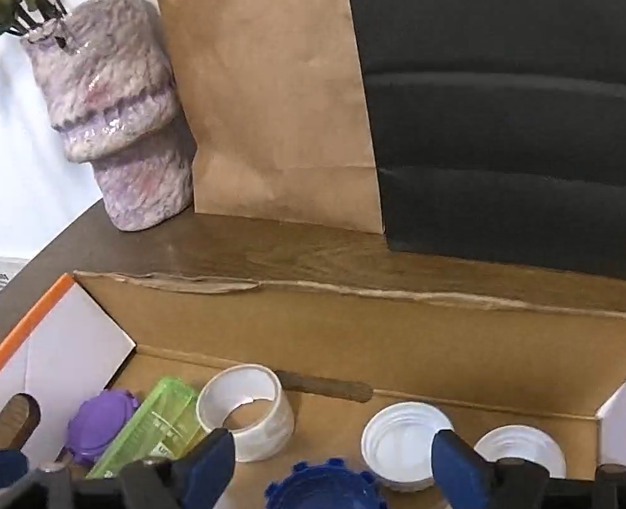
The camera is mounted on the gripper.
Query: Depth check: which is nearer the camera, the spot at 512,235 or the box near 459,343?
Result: The box near 459,343
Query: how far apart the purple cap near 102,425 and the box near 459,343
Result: 194 mm
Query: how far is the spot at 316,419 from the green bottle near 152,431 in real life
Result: 83 mm
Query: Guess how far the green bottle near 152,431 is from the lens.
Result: 209 mm
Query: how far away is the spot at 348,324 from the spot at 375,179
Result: 157 mm
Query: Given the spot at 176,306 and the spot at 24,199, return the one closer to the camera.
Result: The spot at 176,306
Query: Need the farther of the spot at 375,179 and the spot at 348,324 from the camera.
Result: The spot at 375,179
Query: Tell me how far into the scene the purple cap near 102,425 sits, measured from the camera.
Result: 230 mm
